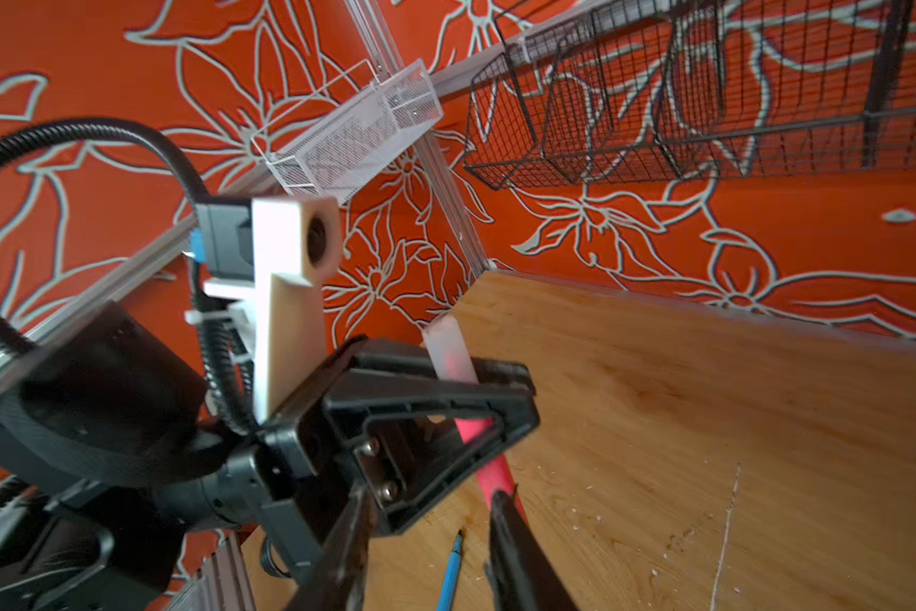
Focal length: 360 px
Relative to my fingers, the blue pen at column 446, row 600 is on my right.
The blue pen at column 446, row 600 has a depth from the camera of 40.9 centimetres.
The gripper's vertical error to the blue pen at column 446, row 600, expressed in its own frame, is 37.9 centimetres down.
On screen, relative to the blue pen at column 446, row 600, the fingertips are higher.
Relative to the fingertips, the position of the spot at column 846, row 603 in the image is lower.
